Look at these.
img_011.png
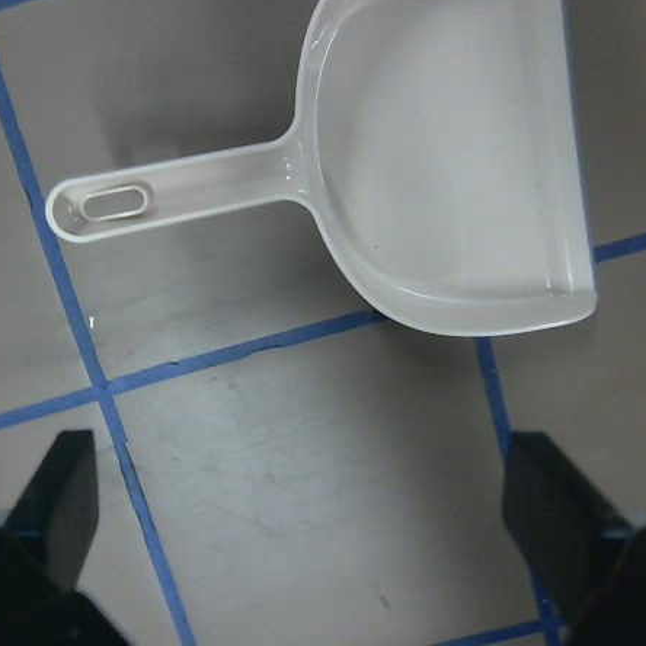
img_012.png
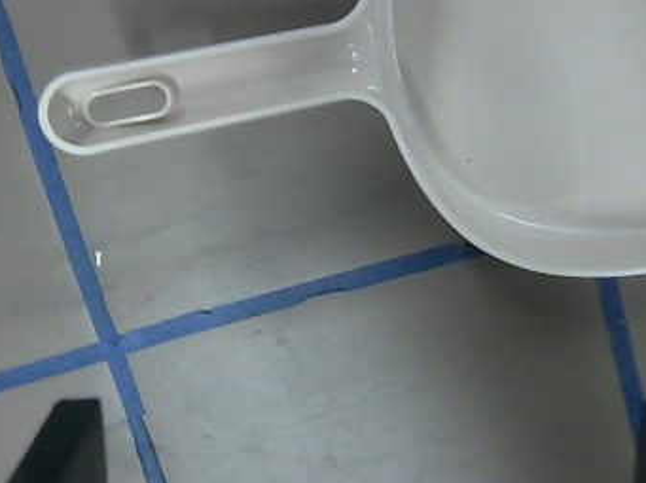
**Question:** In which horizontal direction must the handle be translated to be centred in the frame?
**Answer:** right

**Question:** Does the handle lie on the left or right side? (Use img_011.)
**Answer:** left

